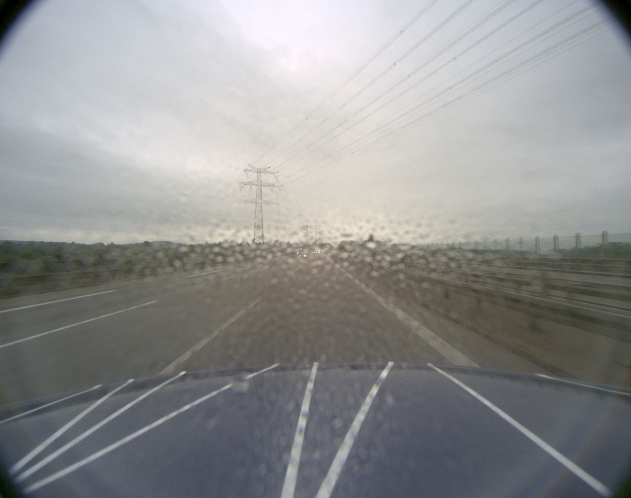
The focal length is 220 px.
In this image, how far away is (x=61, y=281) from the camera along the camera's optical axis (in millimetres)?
13217

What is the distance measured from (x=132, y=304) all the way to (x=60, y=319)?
1816 millimetres

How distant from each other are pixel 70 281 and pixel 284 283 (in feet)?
44.4

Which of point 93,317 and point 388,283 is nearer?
point 93,317

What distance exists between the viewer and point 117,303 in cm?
822

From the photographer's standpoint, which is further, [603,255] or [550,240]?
[550,240]

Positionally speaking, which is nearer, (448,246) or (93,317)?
(93,317)

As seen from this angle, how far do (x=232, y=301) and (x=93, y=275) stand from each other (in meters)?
12.5

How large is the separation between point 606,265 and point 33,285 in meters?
41.3

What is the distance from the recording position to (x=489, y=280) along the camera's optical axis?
7.62m

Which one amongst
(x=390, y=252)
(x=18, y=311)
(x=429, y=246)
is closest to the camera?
(x=18, y=311)

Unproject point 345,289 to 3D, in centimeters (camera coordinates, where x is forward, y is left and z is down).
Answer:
(1005, -129, 172)

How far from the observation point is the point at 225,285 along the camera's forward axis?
40.2 ft

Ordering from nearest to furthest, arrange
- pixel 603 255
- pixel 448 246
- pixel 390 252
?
pixel 603 255 → pixel 448 246 → pixel 390 252

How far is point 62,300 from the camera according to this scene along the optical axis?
907 cm

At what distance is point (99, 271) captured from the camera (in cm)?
1553

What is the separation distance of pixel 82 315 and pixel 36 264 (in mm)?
9964

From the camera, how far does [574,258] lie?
21899 millimetres

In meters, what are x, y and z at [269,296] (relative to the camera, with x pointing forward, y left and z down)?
(8.85, 1.90, 1.78)

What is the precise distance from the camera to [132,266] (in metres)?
18.3

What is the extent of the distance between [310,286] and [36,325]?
8.60 m

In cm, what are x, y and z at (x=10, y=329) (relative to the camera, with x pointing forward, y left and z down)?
(539, 744, 190)

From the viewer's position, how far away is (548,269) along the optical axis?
23.8 metres
